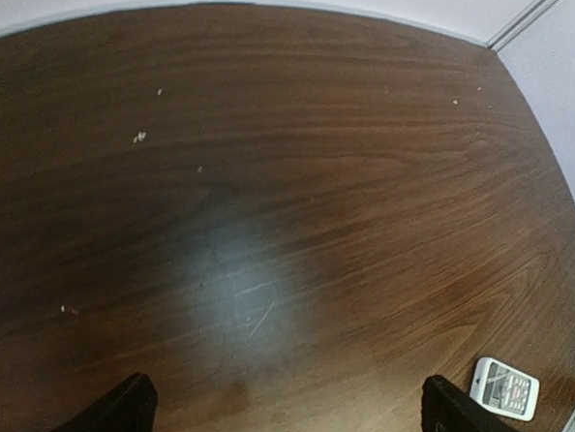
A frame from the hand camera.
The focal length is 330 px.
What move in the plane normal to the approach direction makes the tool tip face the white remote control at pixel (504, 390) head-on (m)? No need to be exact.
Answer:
Shift it 0.23 m right and 0.18 m down.
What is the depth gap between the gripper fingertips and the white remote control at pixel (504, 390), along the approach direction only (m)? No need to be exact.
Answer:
The white remote control at pixel (504, 390) is 0.11 m ahead.
